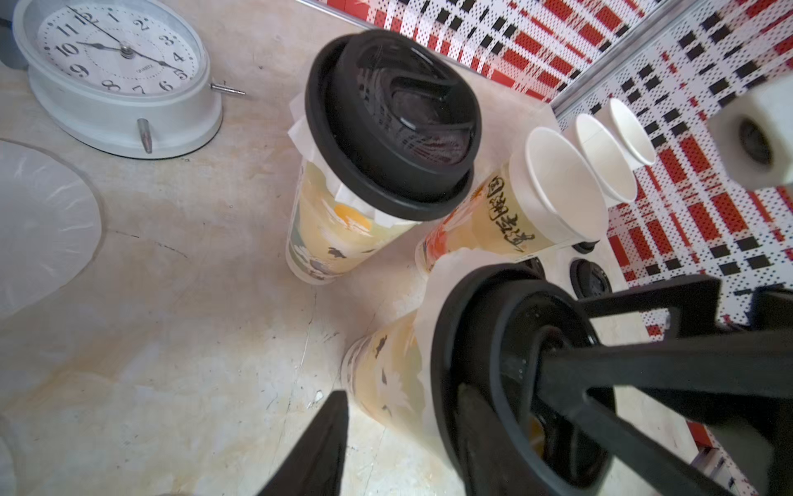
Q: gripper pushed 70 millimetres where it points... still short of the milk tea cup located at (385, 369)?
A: no
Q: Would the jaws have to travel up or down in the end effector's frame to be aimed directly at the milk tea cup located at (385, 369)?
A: down
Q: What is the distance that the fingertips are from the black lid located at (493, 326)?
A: 1.6 inches
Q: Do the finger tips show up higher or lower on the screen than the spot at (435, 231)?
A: lower
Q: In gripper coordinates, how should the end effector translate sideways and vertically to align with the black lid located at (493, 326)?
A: 1.2 inches right, 0.9 inches up
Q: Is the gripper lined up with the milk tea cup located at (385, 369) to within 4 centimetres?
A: yes
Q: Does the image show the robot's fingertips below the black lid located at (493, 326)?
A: yes
